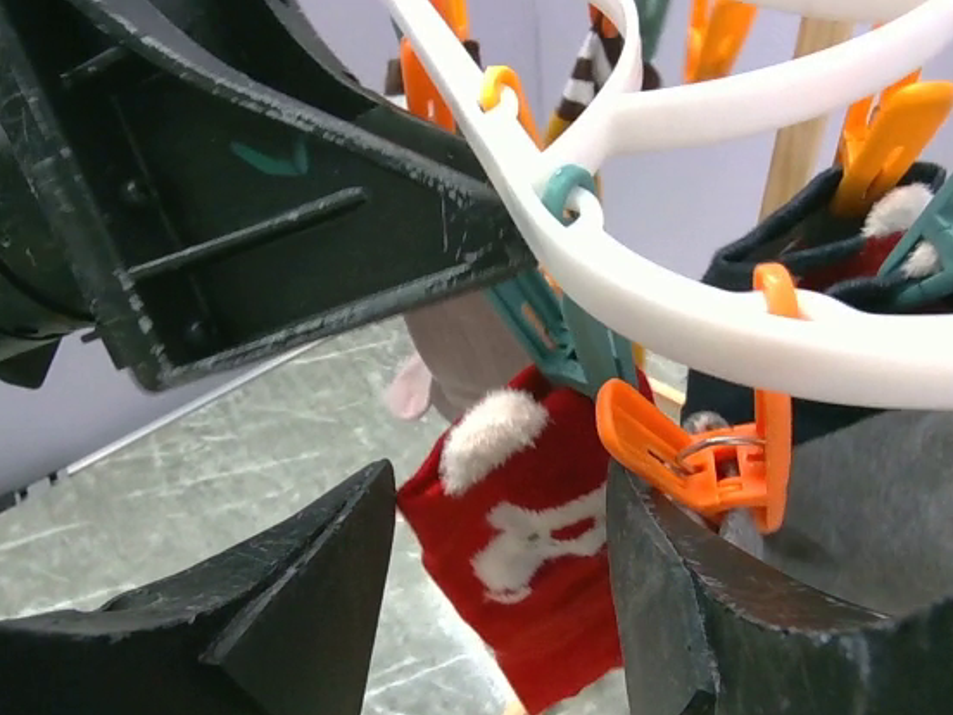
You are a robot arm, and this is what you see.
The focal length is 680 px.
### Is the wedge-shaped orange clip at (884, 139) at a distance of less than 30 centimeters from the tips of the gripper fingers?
Yes.

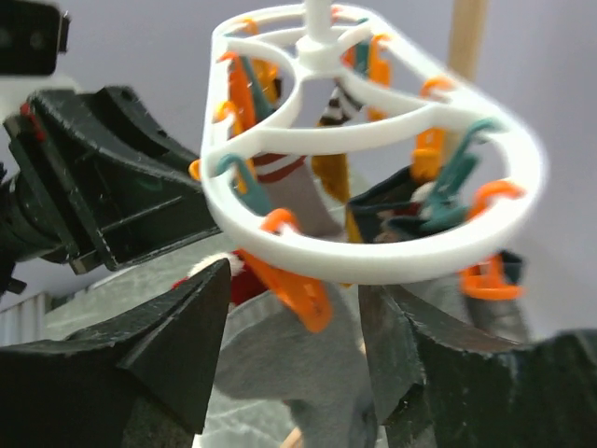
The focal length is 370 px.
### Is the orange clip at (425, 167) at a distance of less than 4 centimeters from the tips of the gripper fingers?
No.

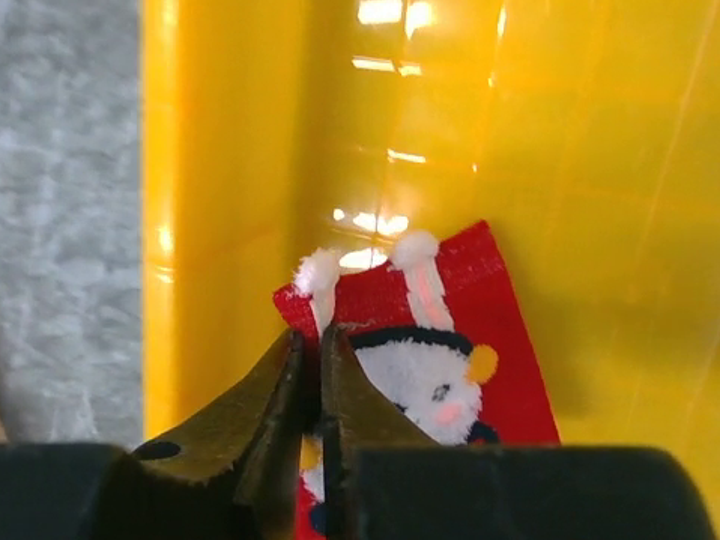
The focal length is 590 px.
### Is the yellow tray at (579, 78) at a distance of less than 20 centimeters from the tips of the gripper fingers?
Yes.

